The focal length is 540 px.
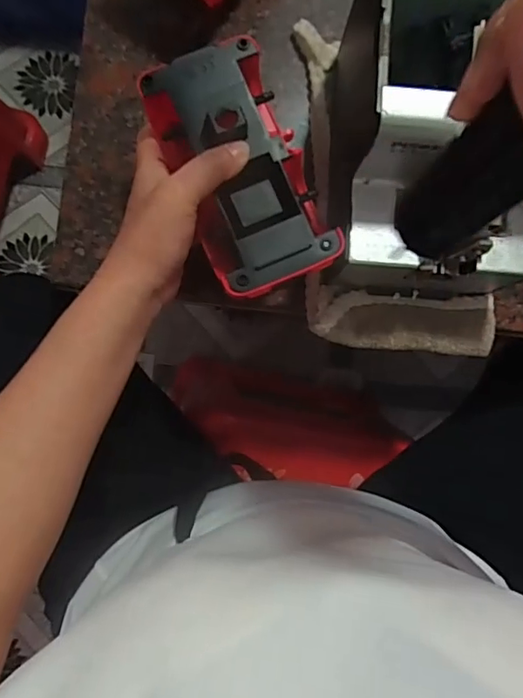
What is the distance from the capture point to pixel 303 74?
430 mm

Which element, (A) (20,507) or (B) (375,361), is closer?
(A) (20,507)

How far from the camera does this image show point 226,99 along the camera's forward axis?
33.4 centimetres

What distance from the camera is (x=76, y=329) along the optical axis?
0.307m

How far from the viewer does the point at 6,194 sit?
100.8 centimetres

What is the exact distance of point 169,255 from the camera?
0.316 meters

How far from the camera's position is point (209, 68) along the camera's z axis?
329mm

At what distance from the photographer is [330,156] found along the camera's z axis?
413mm

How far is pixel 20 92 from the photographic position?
1.072 meters

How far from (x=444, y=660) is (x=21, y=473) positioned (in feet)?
0.716

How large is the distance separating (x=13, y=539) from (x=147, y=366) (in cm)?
79.4

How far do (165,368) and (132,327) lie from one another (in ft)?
2.506

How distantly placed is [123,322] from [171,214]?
68 mm

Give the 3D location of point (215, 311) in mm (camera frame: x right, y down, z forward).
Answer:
(-90, -73, 1066)

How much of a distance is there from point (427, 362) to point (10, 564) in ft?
3.084

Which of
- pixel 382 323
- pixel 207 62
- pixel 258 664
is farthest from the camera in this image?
pixel 382 323

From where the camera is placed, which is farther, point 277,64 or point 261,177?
point 277,64

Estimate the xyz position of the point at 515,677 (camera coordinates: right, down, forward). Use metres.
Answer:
(0.074, 0.096, 0.158)

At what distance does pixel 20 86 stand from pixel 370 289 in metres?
0.993

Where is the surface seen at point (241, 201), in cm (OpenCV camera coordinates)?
(-1.2, -9.3, 34.2)

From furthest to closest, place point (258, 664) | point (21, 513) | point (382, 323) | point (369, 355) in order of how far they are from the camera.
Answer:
point (369, 355) > point (382, 323) > point (21, 513) > point (258, 664)

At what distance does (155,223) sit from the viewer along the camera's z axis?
1.004ft

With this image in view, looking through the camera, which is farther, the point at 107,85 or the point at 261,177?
the point at 107,85
